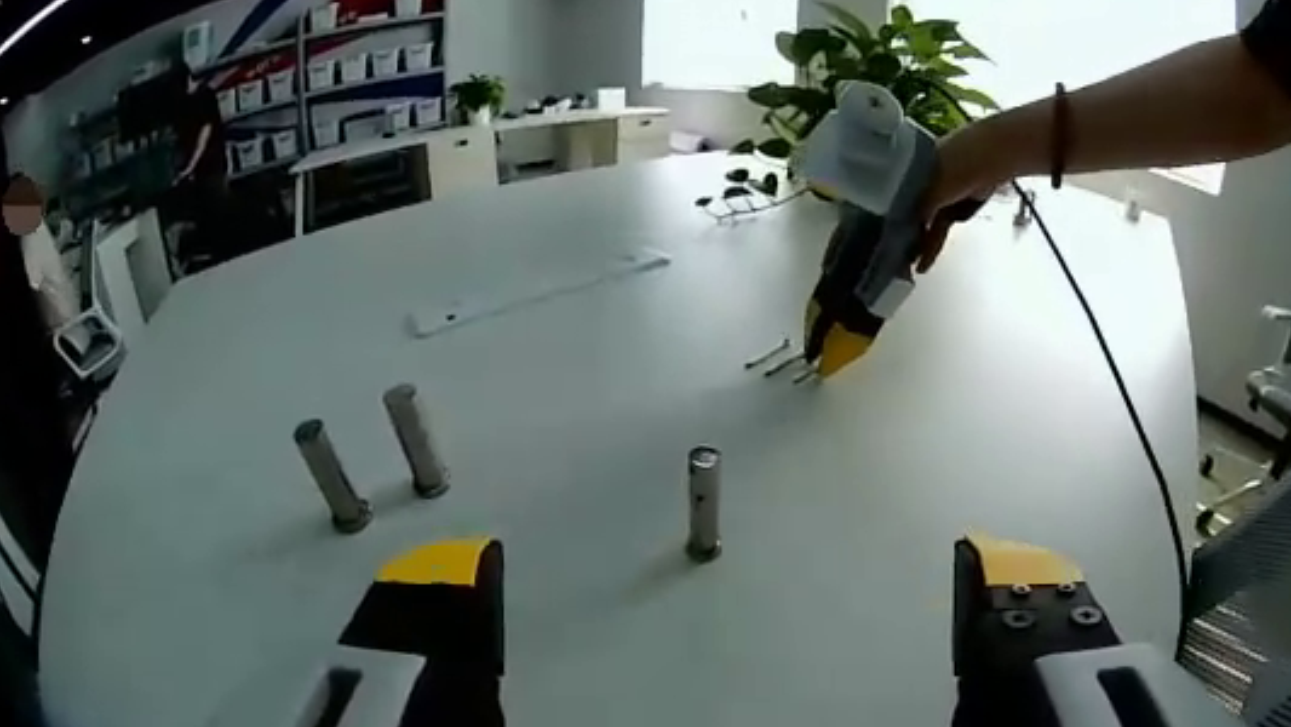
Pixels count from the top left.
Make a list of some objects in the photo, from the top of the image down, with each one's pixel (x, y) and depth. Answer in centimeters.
1. white storage bin: [417, 56], 395.6 cm
2. white storage bin: [383, 61], 373.6 cm
3. white storage bin: [352, 69], 354.4 cm
4. green potted plant: [478, 98], 285.0 cm
5. white desk: [449, 161], 250.6 cm
6. metal cylinder: [703, 461], 20.4 cm
7. metal cylinder: [429, 476], 24.5 cm
8. metal cylinder: [349, 512], 21.3 cm

